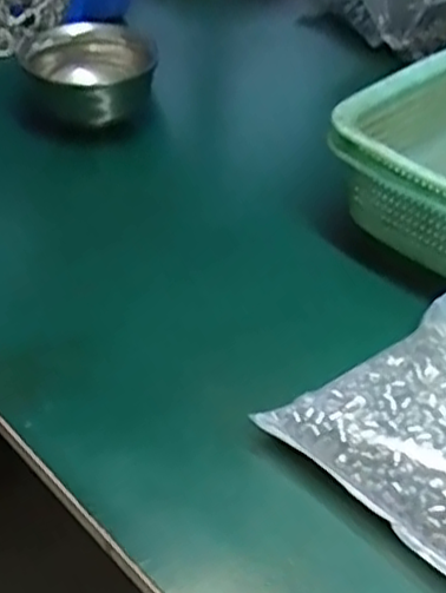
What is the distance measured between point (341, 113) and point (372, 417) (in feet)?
0.825

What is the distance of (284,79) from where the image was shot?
101.6 cm

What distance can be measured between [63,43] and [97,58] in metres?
0.038

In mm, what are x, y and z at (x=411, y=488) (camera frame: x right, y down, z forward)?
(106, 108, 429)

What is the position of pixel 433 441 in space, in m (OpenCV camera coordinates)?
(0.120, 0.084, 0.442)

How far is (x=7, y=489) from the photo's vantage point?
1164mm

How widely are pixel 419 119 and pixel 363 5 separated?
245 millimetres

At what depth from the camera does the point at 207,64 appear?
110.0 centimetres

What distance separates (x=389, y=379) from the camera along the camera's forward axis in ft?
1.600

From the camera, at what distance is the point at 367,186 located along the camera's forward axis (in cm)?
60.5

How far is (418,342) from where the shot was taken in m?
0.527

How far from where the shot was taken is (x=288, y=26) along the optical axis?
100.6 cm

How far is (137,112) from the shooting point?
75.5cm

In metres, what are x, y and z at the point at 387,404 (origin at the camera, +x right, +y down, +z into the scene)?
(0.099, 0.066, 0.468)

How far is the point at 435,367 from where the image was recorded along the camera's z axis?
0.493 meters
